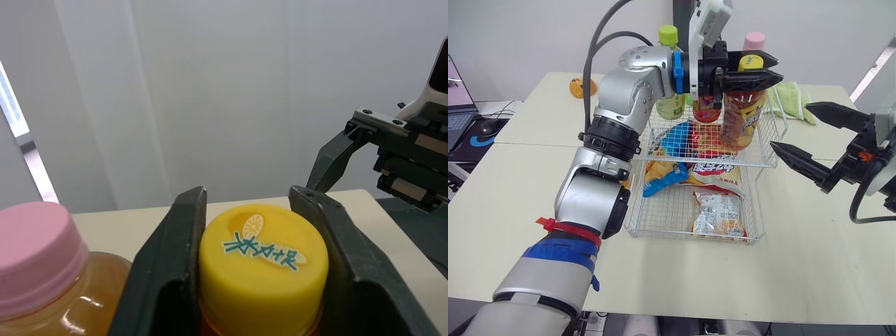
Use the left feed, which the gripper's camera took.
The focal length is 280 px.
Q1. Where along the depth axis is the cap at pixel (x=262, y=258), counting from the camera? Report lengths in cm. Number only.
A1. 6.3

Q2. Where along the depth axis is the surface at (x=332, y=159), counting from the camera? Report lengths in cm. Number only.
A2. 15.7

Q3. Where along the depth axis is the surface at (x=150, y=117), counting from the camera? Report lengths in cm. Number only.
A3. 81.1

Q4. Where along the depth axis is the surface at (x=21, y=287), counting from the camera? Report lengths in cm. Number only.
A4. 7.8

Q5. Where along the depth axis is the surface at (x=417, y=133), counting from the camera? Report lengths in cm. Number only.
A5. 15.6

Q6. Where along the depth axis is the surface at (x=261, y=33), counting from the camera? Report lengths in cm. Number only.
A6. 78.2

